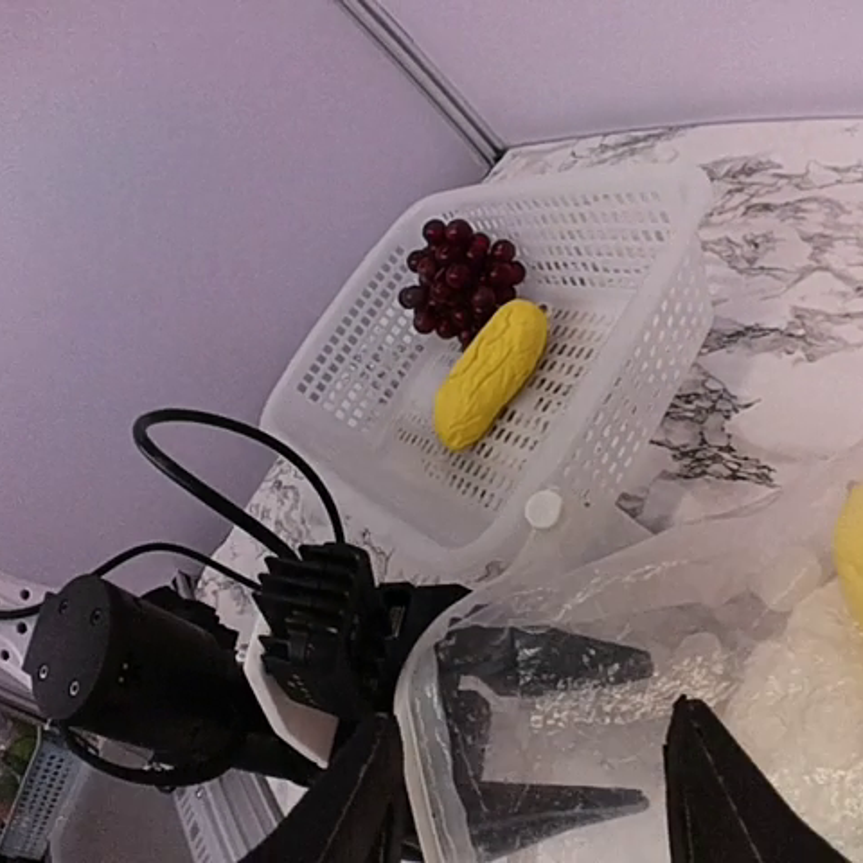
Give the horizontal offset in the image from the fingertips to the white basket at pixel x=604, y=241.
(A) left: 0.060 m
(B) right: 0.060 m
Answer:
B
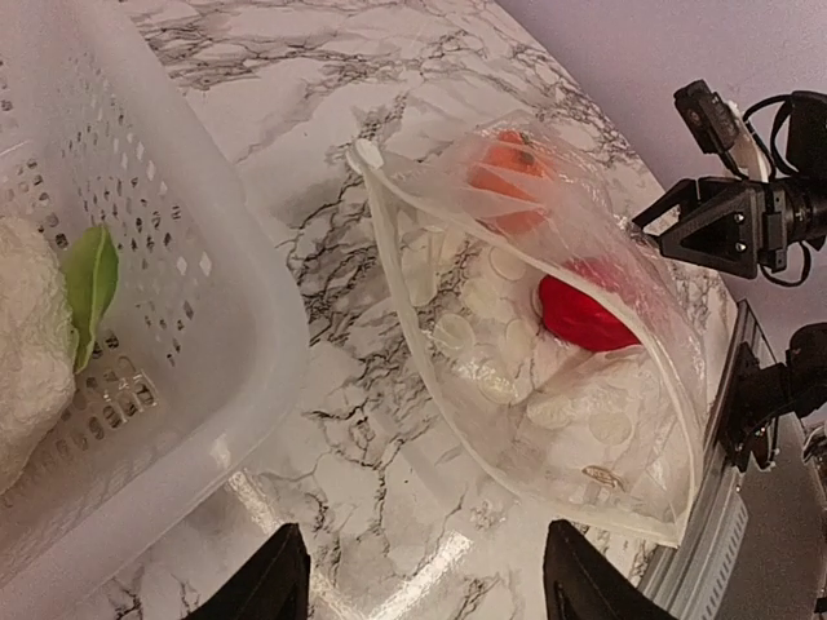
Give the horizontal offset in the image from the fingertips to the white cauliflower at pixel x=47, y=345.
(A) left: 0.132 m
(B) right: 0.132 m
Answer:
A
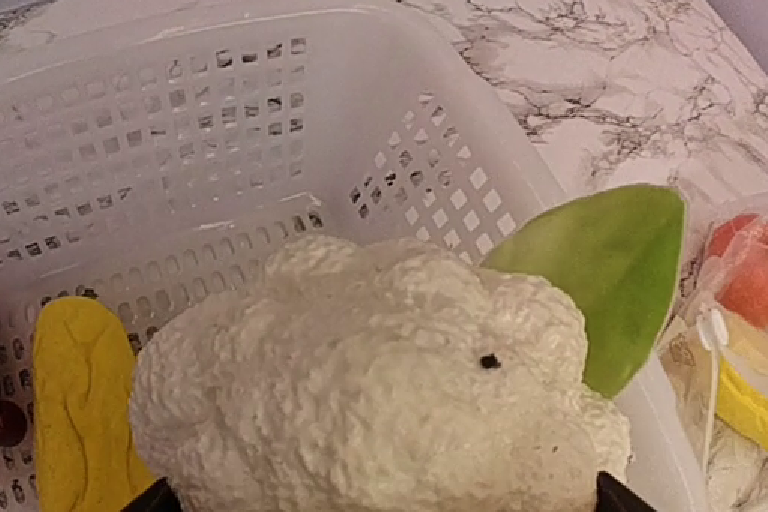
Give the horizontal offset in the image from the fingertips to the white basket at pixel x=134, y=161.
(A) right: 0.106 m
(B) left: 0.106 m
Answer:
B
